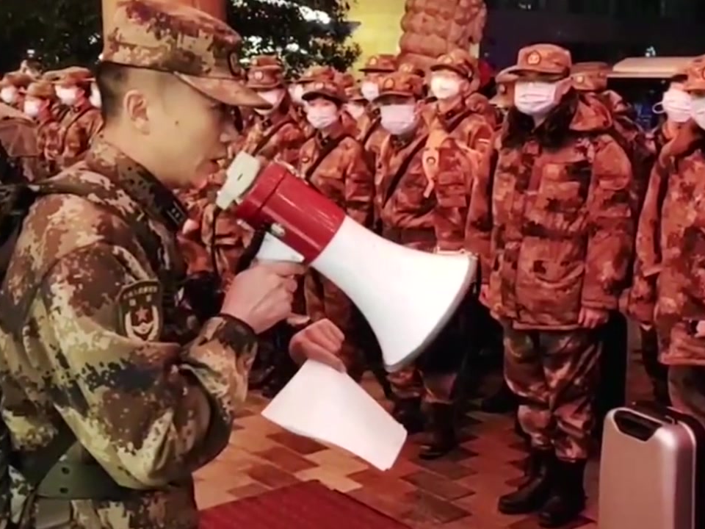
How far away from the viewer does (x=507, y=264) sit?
3.54m

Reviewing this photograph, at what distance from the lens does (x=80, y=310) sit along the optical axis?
125 centimetres

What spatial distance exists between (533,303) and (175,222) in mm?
2134

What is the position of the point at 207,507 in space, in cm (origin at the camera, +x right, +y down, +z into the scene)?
(-48, 80, 359)

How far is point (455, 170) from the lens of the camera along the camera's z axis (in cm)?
411

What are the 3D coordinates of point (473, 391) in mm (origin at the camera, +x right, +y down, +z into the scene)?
(546, 573, 4979)

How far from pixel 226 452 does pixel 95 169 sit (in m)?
2.89

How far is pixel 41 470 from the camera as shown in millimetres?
1426

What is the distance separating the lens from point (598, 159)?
11.0 feet

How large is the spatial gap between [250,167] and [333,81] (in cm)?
348

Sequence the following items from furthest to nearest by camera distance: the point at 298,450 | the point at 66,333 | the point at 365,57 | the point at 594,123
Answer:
the point at 365,57 → the point at 298,450 → the point at 594,123 → the point at 66,333

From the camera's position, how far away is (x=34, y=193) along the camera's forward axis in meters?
1.40

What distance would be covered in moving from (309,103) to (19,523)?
354 centimetres

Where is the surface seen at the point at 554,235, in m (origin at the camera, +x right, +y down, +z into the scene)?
(0.62, -0.09, 3.41)

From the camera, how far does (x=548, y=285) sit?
3421 millimetres

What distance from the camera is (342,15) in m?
8.70

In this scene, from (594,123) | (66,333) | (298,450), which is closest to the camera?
(66,333)

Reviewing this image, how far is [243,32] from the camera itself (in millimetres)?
8549

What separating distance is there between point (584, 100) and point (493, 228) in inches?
20.8

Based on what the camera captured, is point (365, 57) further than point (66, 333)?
Yes

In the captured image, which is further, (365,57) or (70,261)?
(365,57)

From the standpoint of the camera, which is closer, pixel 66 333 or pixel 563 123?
pixel 66 333

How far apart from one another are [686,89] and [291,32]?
19.6 feet
